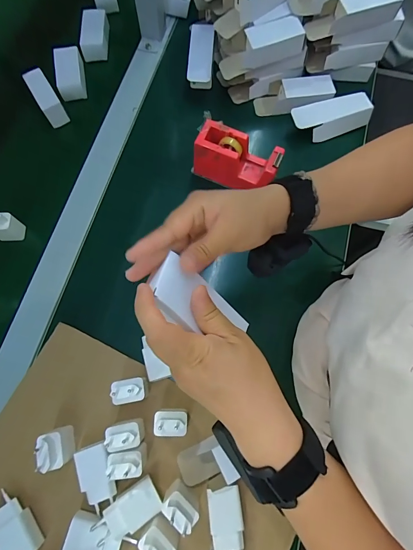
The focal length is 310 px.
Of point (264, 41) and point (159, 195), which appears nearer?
point (264, 41)

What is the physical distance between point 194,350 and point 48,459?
0.264 metres

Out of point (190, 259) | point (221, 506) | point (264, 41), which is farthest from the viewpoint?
point (264, 41)

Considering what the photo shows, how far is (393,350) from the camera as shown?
0.644ft

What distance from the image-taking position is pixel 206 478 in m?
0.395

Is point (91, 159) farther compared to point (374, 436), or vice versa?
point (91, 159)

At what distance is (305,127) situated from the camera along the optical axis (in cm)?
52.3

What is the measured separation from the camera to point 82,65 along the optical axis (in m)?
0.581

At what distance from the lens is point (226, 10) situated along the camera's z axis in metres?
0.521

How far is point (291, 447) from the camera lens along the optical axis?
0.217 metres

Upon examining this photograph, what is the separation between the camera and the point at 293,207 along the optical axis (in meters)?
0.272

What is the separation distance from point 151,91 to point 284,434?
58.4cm

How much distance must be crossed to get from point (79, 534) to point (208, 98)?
26.86 inches

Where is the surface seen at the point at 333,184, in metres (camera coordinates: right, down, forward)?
(0.122, -0.087, 0.300)

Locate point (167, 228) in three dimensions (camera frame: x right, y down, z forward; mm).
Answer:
(-29, -35, 238)

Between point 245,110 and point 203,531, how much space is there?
66.2 cm

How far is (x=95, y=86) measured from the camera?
2.075 ft

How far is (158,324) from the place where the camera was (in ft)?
0.687

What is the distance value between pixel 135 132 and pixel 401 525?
2.278ft

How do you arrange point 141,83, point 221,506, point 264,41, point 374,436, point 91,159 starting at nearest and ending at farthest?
point 374,436 → point 221,506 → point 264,41 → point 141,83 → point 91,159

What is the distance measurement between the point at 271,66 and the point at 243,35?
0.213 ft

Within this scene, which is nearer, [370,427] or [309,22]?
[370,427]

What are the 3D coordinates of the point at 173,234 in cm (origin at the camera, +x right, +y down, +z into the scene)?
(-2.6, -3.1, 24.1)
